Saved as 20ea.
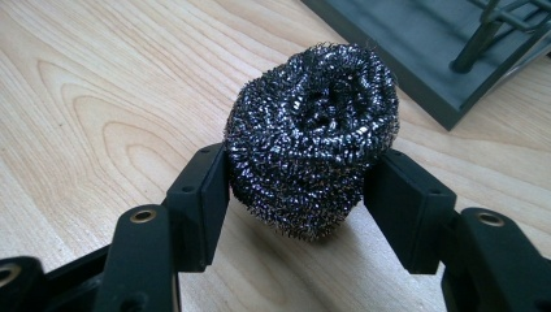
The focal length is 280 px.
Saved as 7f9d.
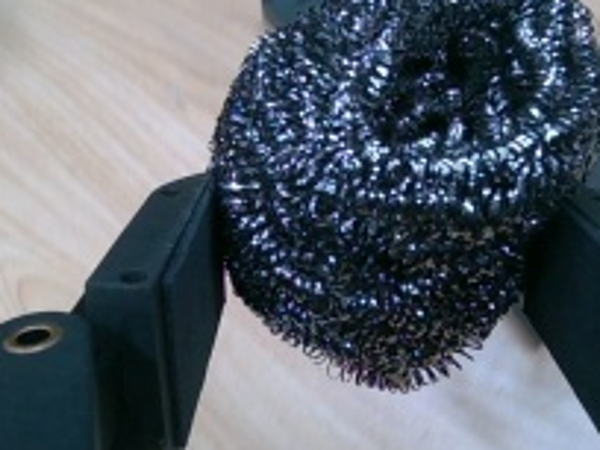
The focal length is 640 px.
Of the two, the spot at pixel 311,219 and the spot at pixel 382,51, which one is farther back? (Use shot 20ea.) spot at pixel 382,51
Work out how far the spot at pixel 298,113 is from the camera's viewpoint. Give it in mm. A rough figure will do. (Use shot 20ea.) 76
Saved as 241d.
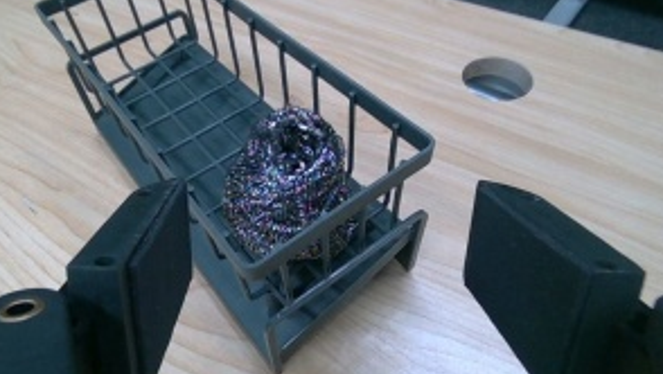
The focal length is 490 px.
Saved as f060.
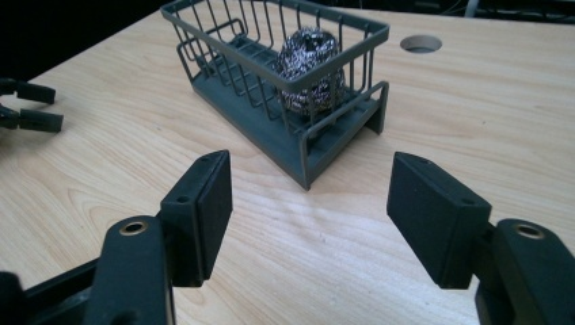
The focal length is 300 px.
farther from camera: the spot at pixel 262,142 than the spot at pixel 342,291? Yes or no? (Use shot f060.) Yes
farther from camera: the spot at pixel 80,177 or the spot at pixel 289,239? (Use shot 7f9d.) spot at pixel 80,177
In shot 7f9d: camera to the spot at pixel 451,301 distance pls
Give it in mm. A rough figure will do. 86
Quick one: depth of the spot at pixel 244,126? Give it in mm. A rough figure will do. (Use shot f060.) 291
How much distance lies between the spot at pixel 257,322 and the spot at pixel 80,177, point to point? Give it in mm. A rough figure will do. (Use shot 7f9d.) 114
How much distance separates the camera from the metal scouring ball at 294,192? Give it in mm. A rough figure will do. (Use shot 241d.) 198
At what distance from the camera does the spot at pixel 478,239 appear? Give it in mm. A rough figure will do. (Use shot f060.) 71
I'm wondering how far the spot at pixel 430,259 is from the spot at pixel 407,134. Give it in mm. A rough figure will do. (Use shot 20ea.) 82
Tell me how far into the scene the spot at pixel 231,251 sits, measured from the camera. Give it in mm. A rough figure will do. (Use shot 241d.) 165
